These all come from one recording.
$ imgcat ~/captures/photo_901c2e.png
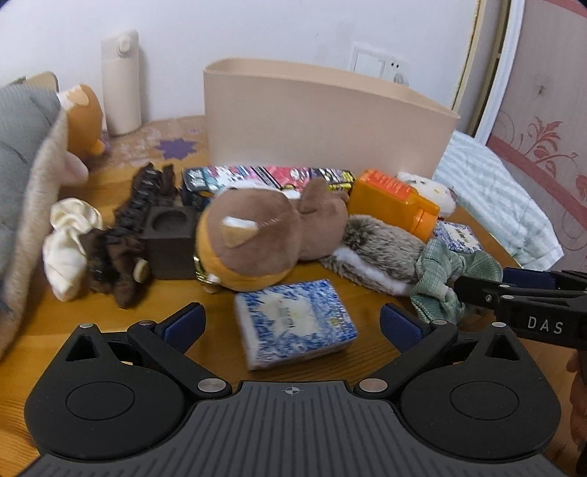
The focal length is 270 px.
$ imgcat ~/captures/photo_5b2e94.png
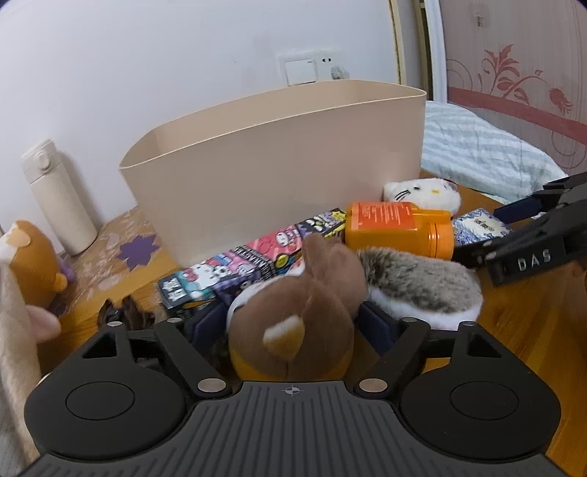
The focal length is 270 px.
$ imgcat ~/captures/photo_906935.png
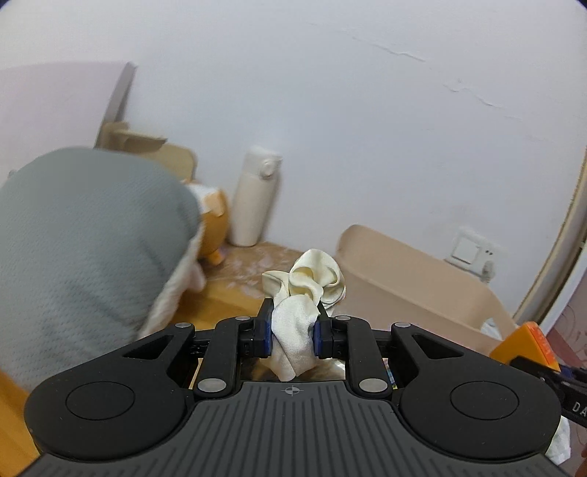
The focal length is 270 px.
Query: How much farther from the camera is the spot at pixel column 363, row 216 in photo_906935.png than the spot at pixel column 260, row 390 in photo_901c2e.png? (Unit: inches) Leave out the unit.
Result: 18.5
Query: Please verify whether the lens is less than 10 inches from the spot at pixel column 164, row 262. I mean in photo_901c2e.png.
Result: yes
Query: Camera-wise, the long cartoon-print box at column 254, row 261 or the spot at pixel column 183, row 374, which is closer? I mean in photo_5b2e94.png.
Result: spot at pixel column 183, row 374
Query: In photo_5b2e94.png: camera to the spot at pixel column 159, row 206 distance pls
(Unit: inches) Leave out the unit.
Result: 7.5
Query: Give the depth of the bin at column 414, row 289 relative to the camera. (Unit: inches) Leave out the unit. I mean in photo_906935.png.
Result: 17.6
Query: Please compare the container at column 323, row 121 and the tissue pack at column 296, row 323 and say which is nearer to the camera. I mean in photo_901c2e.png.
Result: tissue pack
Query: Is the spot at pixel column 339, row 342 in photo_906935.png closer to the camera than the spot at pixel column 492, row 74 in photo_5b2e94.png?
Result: yes
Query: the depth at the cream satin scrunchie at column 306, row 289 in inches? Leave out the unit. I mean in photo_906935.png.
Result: 5.1
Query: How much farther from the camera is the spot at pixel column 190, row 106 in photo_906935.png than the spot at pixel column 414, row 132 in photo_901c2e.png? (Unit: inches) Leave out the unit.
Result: 7.9
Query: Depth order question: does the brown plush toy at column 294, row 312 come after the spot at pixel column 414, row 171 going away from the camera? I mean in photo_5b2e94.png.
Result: no
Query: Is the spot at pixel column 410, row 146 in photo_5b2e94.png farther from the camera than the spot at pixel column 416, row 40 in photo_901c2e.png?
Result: no
